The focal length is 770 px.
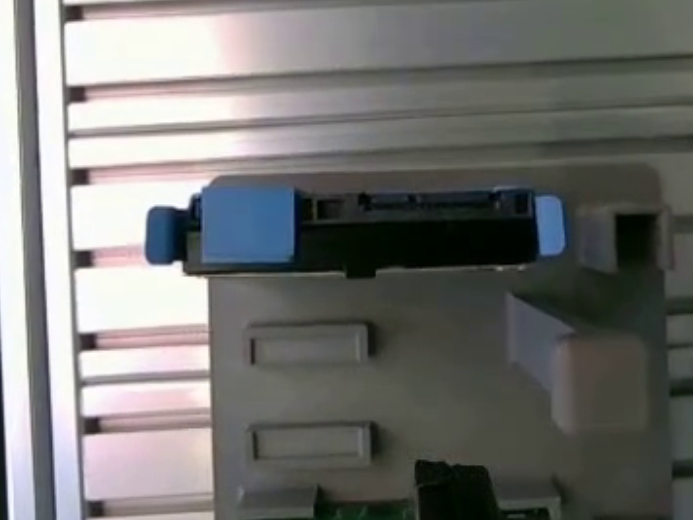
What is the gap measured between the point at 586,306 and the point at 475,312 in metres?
0.054

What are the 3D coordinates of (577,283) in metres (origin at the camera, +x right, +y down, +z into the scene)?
(0.111, 0.011, 0.364)

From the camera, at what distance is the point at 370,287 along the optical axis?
366 mm

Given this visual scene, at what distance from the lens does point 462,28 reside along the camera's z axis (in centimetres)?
36.5

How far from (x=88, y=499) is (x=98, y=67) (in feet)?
0.679

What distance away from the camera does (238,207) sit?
216 millimetres

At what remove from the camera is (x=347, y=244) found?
0.715 ft

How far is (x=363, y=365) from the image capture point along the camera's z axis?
1.206 ft

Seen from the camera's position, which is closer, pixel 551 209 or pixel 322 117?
pixel 551 209

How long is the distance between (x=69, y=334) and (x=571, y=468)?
9.76 inches

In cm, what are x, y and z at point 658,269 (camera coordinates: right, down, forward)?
(15.1, 0.5, 36.2)

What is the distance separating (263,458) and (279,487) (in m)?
0.018

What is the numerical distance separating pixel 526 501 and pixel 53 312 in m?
0.237

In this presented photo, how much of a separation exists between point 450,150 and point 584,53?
82mm

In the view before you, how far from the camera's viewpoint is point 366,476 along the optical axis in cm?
37.2

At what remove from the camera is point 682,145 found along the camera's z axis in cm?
36.4

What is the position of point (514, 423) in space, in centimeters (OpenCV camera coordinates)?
(8.0, 7.7, 36.8)

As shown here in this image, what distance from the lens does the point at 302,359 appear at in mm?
363

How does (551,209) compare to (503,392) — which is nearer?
(551,209)

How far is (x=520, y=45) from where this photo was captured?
364 mm

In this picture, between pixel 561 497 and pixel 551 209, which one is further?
pixel 561 497
